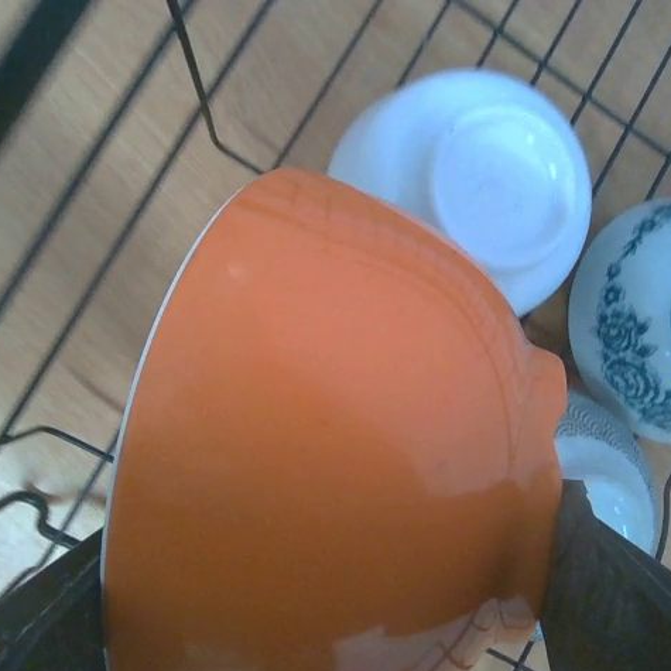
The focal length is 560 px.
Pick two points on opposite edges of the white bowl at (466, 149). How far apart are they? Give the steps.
Real span ≈ 9.5 cm
Edges: (386, 98), (583, 243)
Span in the image = sqrt((583 - 386)^2 + (243 - 98)^2) = 245 px
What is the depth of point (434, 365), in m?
0.082
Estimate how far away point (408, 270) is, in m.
0.088
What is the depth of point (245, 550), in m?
0.071
